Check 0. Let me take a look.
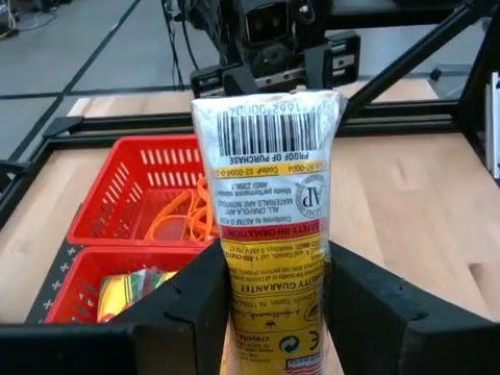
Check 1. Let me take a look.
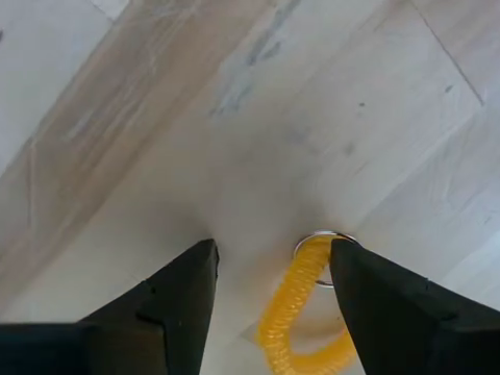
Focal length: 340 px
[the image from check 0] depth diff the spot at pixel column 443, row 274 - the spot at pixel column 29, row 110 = -217.0 cm
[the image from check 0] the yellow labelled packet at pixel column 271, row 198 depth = 8.1 cm
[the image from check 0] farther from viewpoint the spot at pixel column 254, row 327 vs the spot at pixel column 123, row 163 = the spot at pixel column 123, row 163
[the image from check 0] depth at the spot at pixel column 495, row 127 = 50.3 cm
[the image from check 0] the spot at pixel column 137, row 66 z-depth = 296.0 cm
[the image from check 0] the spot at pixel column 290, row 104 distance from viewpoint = 7.8 cm
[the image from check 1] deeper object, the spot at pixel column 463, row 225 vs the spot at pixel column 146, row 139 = the spot at pixel column 463, row 225
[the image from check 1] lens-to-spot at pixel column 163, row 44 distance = 8.1 cm
